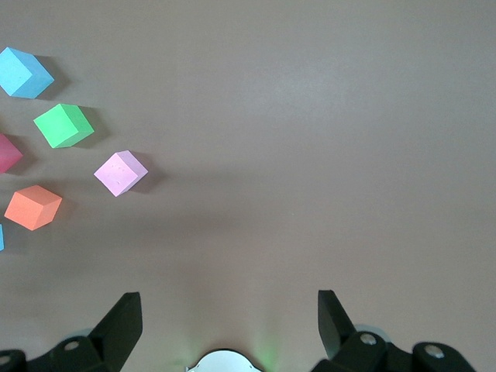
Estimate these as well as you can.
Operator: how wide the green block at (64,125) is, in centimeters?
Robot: 8.0 centimeters
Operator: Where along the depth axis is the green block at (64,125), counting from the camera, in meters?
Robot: 0.547 meters
